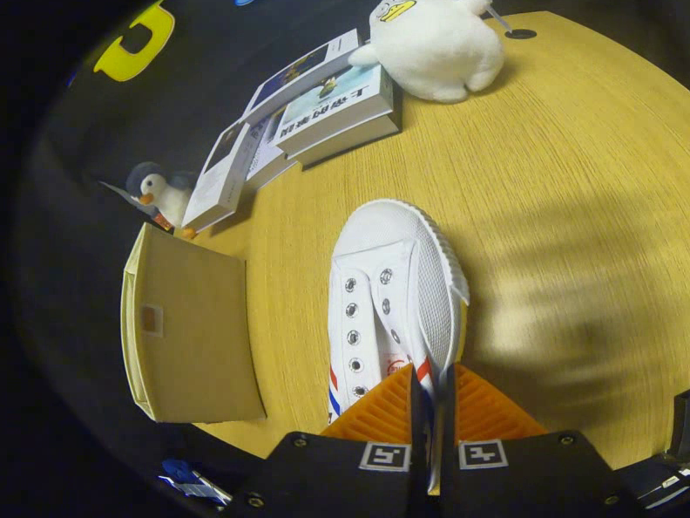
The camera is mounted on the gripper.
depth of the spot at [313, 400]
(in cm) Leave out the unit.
29.0
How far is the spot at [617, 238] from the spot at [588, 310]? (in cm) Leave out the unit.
7.0
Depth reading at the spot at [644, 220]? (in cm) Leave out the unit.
12.6
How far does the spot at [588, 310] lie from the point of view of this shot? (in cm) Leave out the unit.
14.6
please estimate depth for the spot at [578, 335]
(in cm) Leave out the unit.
14.6
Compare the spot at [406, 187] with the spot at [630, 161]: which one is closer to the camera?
spot at [630, 161]
